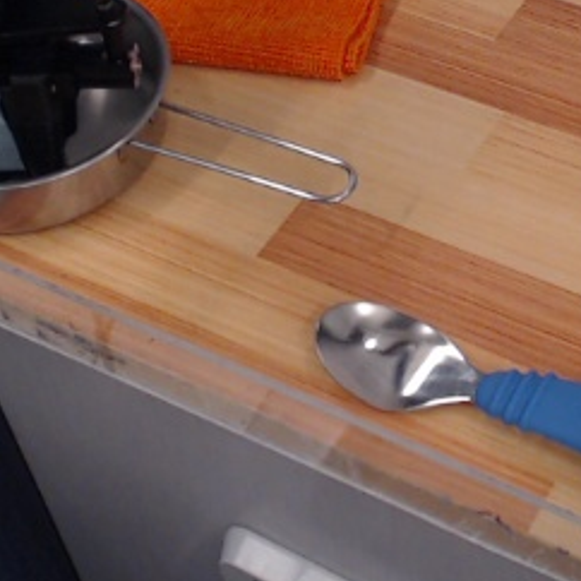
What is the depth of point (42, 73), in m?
0.434
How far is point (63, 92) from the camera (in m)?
0.450
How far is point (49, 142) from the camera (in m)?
0.453
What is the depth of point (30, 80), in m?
0.434
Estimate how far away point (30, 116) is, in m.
0.443
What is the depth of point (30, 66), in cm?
43.6
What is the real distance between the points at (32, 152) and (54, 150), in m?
0.007
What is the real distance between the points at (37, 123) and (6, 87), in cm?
1.6
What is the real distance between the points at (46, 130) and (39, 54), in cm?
2.6
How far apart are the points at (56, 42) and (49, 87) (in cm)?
1.5
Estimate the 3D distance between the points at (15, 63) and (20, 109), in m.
0.014
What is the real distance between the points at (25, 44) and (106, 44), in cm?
2.4
